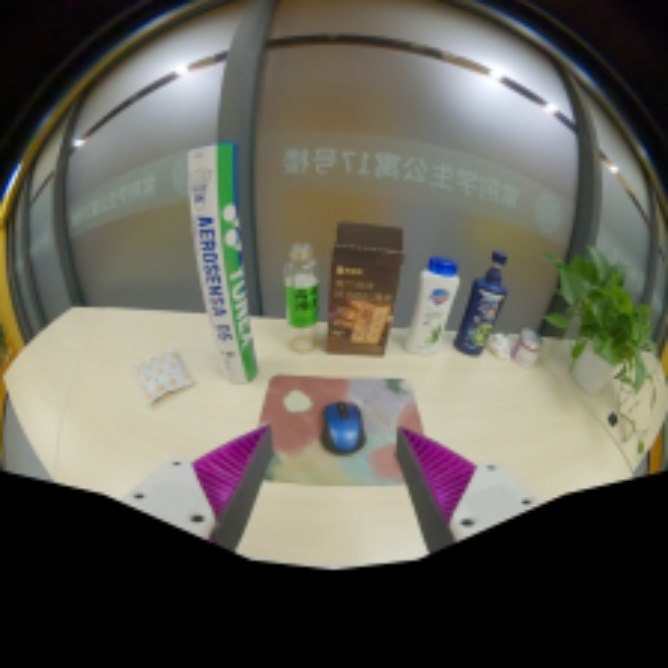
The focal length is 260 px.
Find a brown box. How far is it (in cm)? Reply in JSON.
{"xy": [368, 260], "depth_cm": 40.9}
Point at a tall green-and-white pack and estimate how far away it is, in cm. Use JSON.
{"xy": [213, 171], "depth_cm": 23.7}
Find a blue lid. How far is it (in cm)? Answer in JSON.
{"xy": [436, 266], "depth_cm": 42.8}
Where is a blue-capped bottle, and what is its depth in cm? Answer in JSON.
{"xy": [484, 302], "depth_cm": 45.8}
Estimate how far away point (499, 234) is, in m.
0.548
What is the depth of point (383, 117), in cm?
41.9
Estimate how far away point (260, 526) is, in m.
0.245
